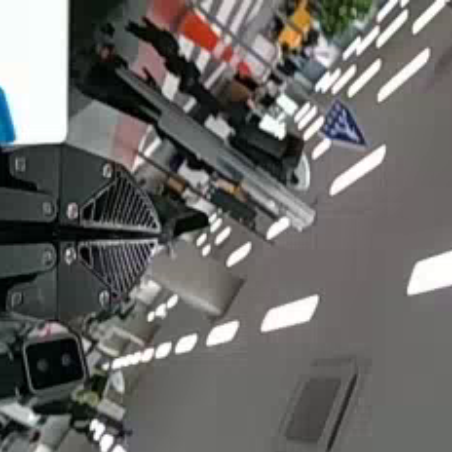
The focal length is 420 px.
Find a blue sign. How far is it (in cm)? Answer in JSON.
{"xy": [339, 129], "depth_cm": 375.4}
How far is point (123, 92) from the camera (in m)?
1.854
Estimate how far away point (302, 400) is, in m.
3.479
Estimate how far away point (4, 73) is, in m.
0.492
